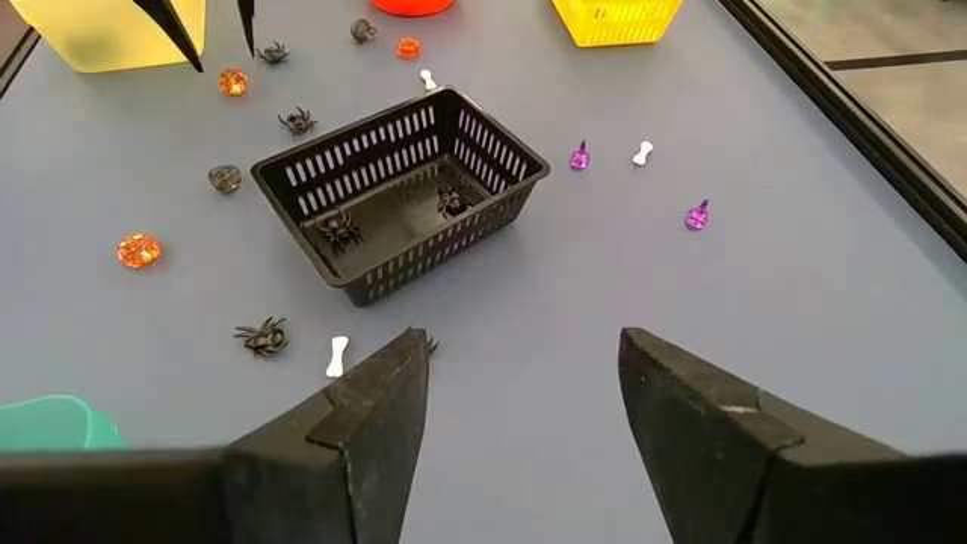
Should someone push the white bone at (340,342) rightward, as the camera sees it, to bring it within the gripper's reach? yes
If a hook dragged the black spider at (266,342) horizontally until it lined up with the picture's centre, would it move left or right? right
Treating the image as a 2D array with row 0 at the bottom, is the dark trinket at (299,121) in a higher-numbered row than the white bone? yes
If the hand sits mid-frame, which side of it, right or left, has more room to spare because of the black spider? right
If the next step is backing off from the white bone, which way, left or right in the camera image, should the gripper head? right
